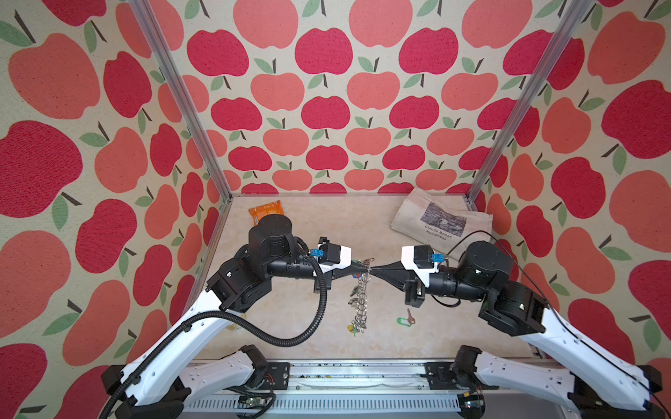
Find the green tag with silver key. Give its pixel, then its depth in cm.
(408, 322), 85.0 cm
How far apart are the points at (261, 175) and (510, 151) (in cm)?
105.7
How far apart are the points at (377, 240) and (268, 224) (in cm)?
71.6
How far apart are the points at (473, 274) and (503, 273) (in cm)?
4.2
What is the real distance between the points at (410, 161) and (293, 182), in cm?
55.3
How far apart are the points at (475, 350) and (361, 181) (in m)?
0.805
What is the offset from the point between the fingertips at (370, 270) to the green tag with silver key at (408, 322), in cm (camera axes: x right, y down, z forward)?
17.1, 24.0, 33.6
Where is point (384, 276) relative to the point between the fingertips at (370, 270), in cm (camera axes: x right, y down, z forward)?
2.6, 1.2, -0.1
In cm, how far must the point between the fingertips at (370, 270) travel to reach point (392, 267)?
4.7
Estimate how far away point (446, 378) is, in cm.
73.7
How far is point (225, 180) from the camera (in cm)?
122.7
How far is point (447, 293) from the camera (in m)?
0.463
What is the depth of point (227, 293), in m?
0.417
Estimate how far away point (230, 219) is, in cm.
115.7
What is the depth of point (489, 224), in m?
1.039
